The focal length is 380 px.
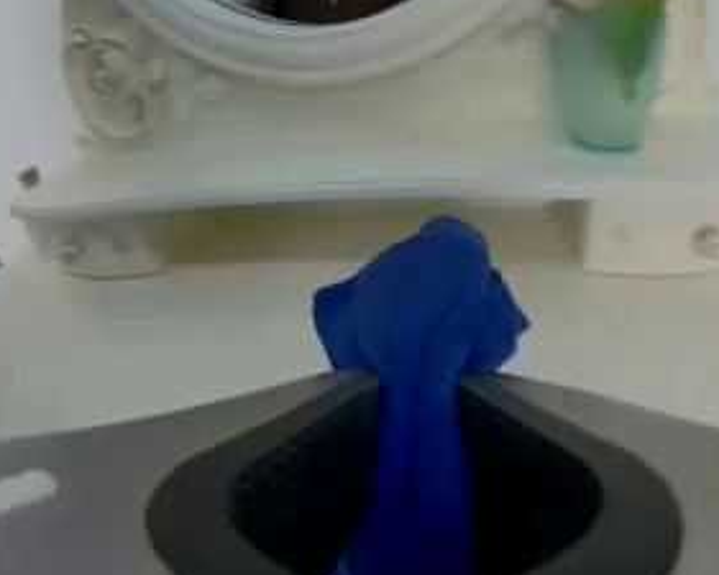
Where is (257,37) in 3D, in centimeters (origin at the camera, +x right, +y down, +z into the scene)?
(-9.8, -21.3, 29.1)

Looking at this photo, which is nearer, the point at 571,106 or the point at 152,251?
the point at 571,106

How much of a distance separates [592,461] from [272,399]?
0.233 ft

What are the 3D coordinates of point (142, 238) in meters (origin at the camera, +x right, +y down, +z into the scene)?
(-0.207, -0.038, 0.353)

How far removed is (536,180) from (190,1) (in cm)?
33.8

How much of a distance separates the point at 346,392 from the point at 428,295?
37 mm

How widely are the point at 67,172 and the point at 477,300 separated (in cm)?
49.9

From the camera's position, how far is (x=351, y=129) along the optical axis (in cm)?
33.6

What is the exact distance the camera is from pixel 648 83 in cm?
18.5

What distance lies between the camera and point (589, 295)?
0.259m

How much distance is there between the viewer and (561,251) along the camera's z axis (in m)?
0.296

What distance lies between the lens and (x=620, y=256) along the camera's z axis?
0.822 feet

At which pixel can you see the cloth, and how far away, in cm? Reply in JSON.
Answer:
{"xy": [415, 422], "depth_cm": 10.8}

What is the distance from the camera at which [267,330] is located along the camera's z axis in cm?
30.4

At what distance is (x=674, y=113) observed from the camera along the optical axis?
0.826 ft

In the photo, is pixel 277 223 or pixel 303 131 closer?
pixel 303 131

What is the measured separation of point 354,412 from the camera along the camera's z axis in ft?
0.324
